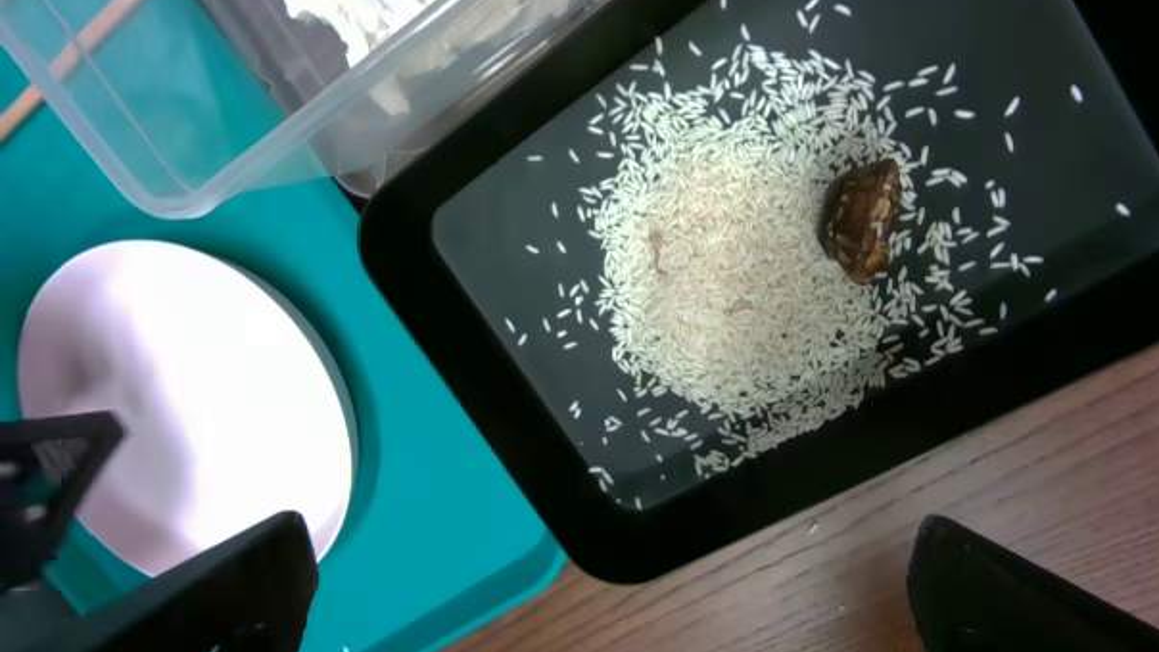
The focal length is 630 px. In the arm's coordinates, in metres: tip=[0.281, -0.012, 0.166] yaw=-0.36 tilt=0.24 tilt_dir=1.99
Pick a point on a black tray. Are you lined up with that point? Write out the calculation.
Black tray: at (628, 543)
Going straight down, the gripper lands at: (682, 301)
Error right in the picture ≈ -0.020 m
Error up in the picture ≈ -0.107 m
Picture right, in the arm's axes = (cos(yaw), sin(yaw)) = (cos(-0.36), sin(-0.36)) = (0.936, -0.352)
Picture up, in the arm's axes = (-sin(yaw), cos(yaw)) = (0.352, 0.936)
Move = error right × picture right + error up × picture up = -0.020 × (0.936, -0.352) + (-0.107) × (0.352, 0.936) = (-0.056, -0.093) m
New position = tip + move = (0.281, -0.012) + (-0.056, -0.093) = (0.225, -0.105) m
Length of the move = √((-0.056)² + (-0.093)²) = 0.109 m
Lined up (within 0.02 m)? 0.109 ≥ 0.02, so no
